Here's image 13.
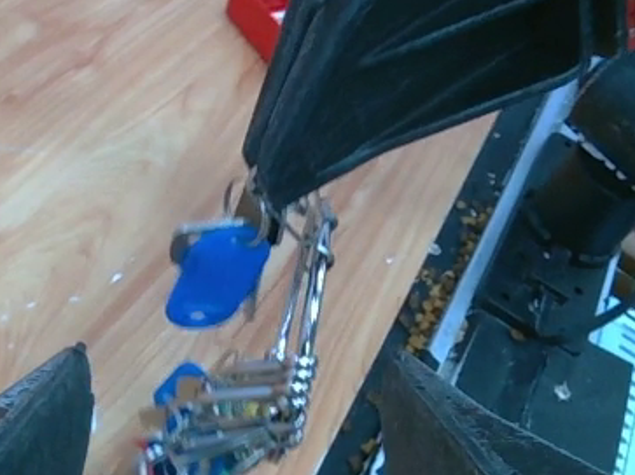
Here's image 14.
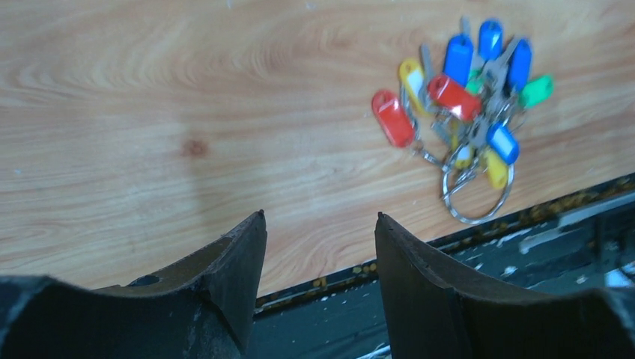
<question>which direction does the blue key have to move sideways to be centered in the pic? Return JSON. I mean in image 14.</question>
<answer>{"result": "left"}</answer>
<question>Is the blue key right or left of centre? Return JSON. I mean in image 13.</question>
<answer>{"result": "left"}</answer>
